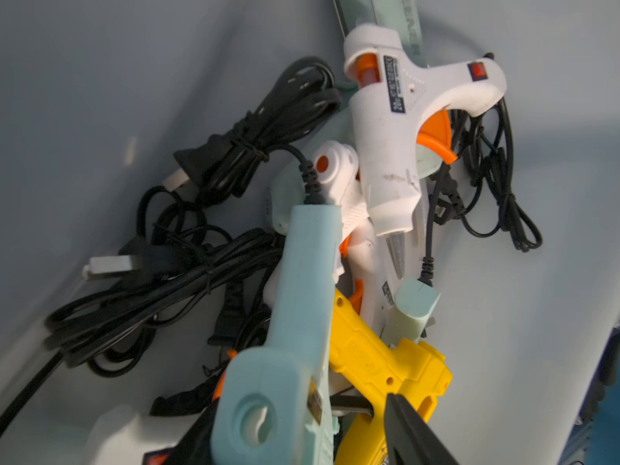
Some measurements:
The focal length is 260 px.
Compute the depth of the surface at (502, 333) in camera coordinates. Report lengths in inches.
7.7in
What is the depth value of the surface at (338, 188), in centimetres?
13.1cm
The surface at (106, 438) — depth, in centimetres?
10.3cm
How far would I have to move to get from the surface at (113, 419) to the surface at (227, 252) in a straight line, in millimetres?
85mm
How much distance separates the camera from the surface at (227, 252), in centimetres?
15.0cm
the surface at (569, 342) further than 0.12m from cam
Yes
